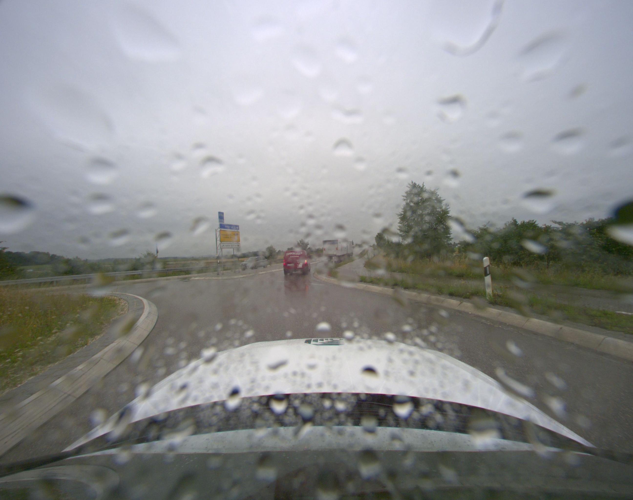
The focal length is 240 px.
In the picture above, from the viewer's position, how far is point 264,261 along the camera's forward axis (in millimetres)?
31026

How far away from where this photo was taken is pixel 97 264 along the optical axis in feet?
84.8

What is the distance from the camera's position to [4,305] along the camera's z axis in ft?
20.1

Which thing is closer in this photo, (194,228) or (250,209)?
(194,228)

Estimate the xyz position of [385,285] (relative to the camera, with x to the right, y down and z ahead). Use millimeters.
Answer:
(2459, 1394, 8985)

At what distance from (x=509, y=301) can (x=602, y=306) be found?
1.37m

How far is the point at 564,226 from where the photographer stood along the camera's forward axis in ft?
36.9

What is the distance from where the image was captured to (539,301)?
4.96 metres

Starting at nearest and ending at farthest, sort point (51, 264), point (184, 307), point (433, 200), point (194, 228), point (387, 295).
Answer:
point (184, 307), point (387, 295), point (433, 200), point (194, 228), point (51, 264)

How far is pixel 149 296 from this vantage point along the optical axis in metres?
10.1

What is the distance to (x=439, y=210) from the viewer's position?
56.2ft

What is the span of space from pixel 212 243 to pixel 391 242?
23.4 m

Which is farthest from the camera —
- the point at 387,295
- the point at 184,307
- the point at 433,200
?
the point at 433,200

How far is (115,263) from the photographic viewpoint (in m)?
25.5

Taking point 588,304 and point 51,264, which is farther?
point 51,264

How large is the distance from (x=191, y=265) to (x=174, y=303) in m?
24.3

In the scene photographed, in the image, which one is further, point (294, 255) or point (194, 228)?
point (194, 228)

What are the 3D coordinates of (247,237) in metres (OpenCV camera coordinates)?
(-6.59, -1.01, 21.35)

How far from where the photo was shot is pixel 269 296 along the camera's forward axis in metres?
8.69

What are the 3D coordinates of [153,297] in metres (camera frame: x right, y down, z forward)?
(-6.66, 1.94, 9.45)

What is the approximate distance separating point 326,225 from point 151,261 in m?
23.3

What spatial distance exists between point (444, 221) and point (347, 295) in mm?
11967

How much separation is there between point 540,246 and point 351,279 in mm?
9166
